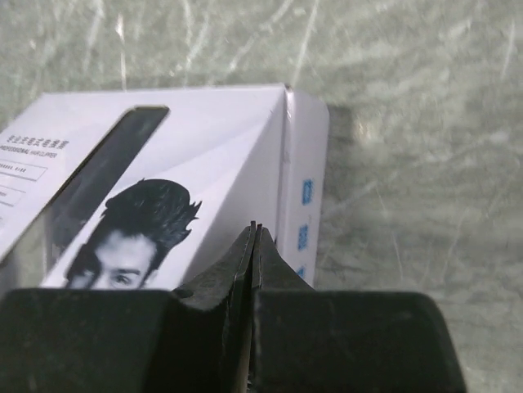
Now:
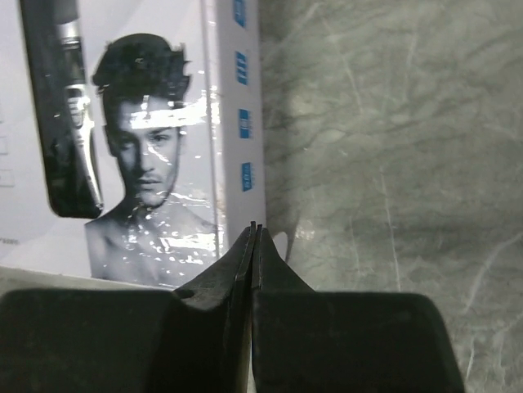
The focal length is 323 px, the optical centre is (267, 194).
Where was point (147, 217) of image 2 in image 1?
hidden
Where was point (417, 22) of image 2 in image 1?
[461, 221]
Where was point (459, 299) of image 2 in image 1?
out of view
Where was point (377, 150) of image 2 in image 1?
hidden
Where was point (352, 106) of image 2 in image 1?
[394, 272]
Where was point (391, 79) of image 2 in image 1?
[432, 260]
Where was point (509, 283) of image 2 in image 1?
out of view
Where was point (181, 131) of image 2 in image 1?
hidden
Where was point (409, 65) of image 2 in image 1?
[449, 254]
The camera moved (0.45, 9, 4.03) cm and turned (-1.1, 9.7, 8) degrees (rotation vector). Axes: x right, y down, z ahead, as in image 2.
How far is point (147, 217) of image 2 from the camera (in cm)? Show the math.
Same point in image 1: hidden, so can't triangulate
Depth ≈ 17.4 cm
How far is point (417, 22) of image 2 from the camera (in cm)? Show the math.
Same point in image 1: (461, 221)
Lens distortion: small
Without the rotation = (461, 221) rotated by (1.1, -9.7, -8) degrees = (394, 191)
Shift in y = 191 - 22 = 169 px
Pixels from centre = 191 - 194 = -3 px
Depth = (focal length · move down - pixels from centre · move ahead) / shift = (323 · 9 - (-3) · 4.03) / 169 = (2907 - (-12.09)) / 169 = 2919.09 / 169 = 17.3 cm
